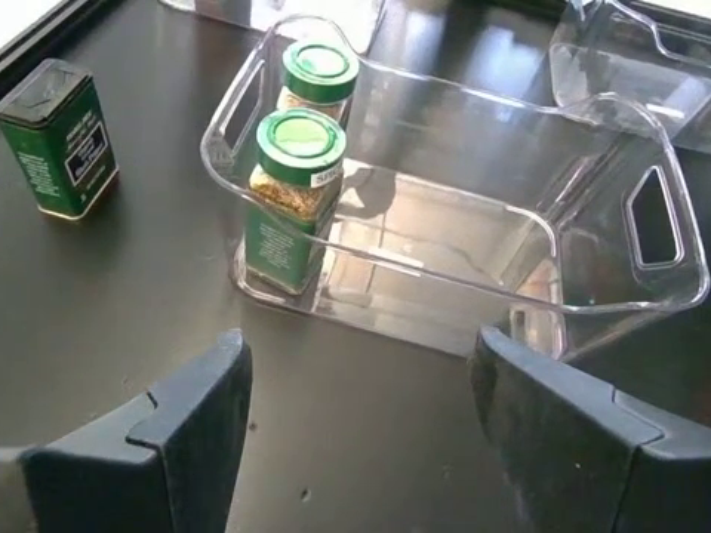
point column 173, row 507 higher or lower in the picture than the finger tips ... Lower.
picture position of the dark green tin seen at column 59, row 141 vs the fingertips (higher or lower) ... Higher.
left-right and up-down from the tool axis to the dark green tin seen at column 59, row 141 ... Left 16.0 cm; up 3.2 cm.
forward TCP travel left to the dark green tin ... 19.0 cm.
